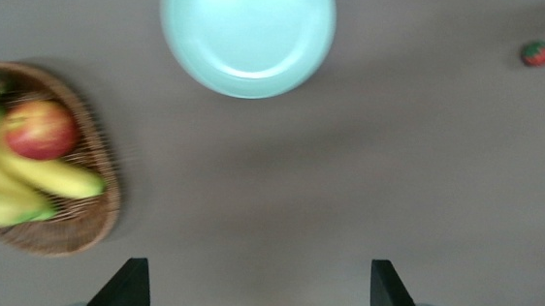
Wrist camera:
<question>What is the projected distance from the fingertips to the red-yellow apple along the approach direction, in cm?</question>
<answer>28.8</answer>
<question>What is the projected distance from the fingertips to the mint-green plate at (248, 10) along the approach direction, in cm?</question>
<answer>31.6</answer>
<question>Does aligning the hand with the red-yellow apple involve moving right? Answer yes or no.</question>
<answer>no</answer>
<question>To grab the mint-green plate, do I steer left or right?</question>
<answer>left</answer>
